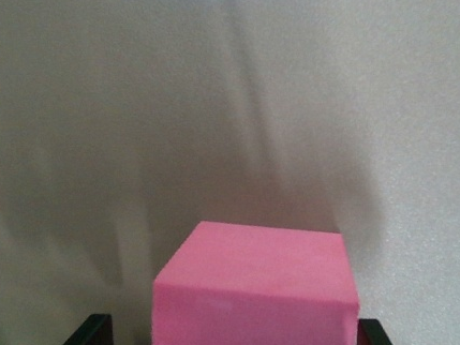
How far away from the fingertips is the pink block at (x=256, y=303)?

That's about 5.6 cm.

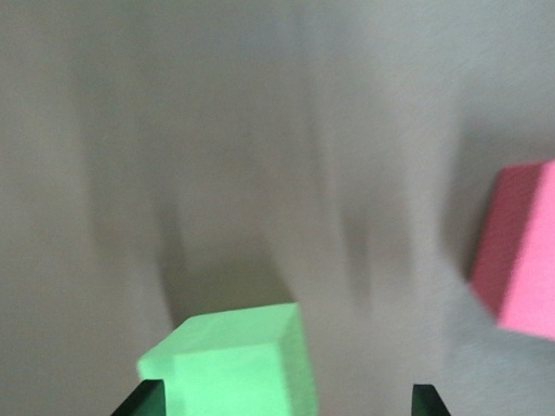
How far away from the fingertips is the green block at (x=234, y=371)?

That's about 2.6 cm.

